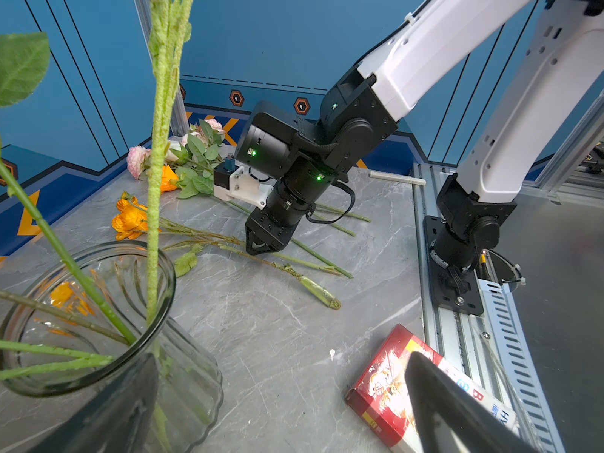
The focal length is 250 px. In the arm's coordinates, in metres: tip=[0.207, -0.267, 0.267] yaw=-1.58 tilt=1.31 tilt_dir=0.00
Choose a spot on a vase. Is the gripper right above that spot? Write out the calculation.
Vase: at (119, 266)
Where the gripper would land: below the image
Gap right in the image ≈ -0.129 m
Gap up in the image ≈ 0.094 m
Image right, in the arm's axes = (cos(yaw), sin(yaw)) = (cos(-1.58), sin(-1.58)) = (-0.009, -1.000)
Image up, in the arm's axes = (-sin(yaw), cos(yaw)) = (1.000, -0.009)
Move = gap right × image right + gap up × image up = -0.129 × (-0.009, -1.000) + 0.094 × (1.000, -0.009) = (0.095, 0.128) m
Goal = tip + move = (0.207, -0.267) + (0.095, 0.128) = (0.302, -0.139) m
Distance to move = √(0.095² + 0.128²) = 0.159 m
Lined up (within 0.02 m)? 0.159 ≥ 0.02, so no
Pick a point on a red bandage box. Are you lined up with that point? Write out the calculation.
Red bandage box: at (378, 398)
Where the gripper would land: below the image
Gap right in the image ≈ 0.104 m
Gap up in the image ≈ 0.048 m
Image right, in the arm's axes = (cos(yaw), sin(yaw)) = (cos(-1.58), sin(-1.58)) = (-0.009, -1.000)
Image up, in the arm's axes = (-sin(yaw), cos(yaw)) = (1.000, -0.009)
Move = gap right × image right + gap up × image up = 0.104 × (-0.009, -1.000) + 0.048 × (1.000, -0.009) = (0.047, -0.104) m
Goal = tip + move = (0.207, -0.267) + (0.047, -0.104) = (0.254, -0.371) m
Distance to move = √(0.047² + (-0.104)²) = 0.114 m
Lined up (within 0.02 m)? 0.114 ≥ 0.02, so no
